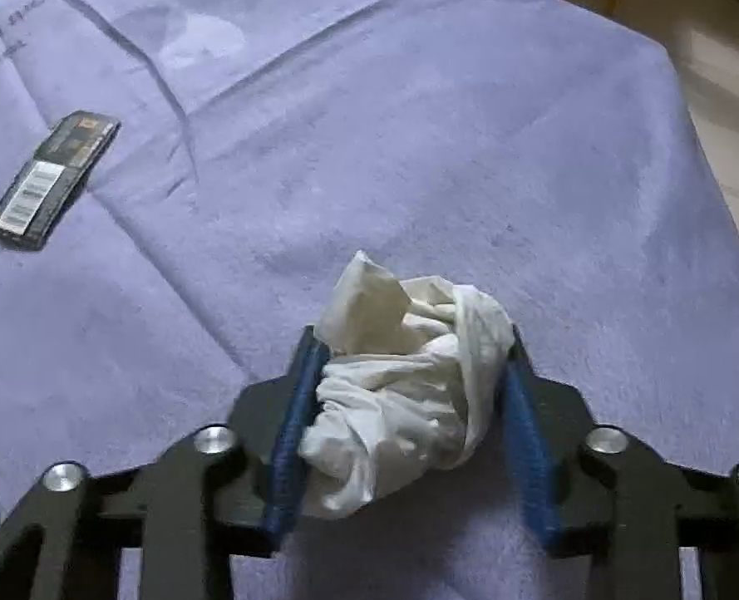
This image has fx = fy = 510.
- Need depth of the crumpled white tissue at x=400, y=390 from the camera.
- Approx. 101mm.
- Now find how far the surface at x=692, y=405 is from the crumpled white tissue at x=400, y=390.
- Approx. 78mm.
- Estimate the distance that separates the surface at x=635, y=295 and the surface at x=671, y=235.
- Approx. 28mm.
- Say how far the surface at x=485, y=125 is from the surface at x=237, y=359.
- Approx. 104mm.
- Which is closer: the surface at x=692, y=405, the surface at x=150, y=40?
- The surface at x=692, y=405.
